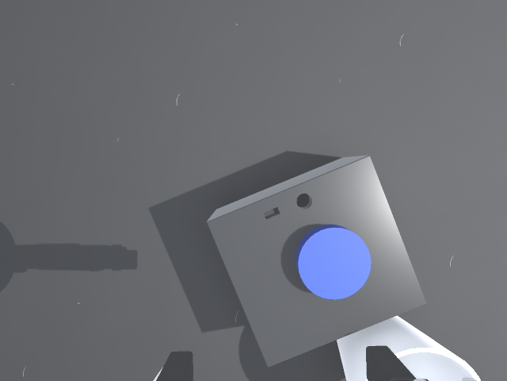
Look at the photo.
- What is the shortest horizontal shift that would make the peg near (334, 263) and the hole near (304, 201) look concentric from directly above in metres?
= 0.04
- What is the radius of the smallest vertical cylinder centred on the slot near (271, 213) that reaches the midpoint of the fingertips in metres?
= 0.05
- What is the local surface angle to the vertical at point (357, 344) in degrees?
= 7
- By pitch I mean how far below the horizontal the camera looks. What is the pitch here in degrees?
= 86
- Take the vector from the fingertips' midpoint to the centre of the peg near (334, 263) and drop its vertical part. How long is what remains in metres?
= 0.05
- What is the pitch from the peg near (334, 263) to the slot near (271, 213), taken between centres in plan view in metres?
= 0.05
